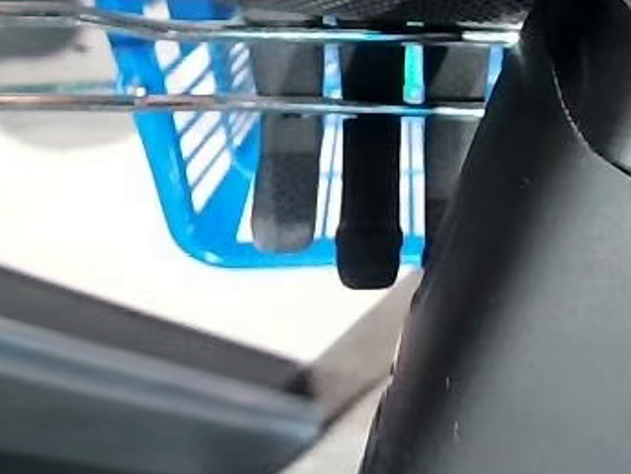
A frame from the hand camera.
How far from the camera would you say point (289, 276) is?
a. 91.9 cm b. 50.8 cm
a. 91.9 cm
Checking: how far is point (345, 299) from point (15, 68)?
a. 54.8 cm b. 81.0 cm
a. 54.8 cm
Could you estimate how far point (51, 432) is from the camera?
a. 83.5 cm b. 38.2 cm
a. 83.5 cm
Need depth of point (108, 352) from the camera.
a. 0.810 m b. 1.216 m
a. 0.810 m
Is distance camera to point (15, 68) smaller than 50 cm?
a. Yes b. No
b. No
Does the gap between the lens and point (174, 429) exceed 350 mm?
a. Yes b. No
a. Yes
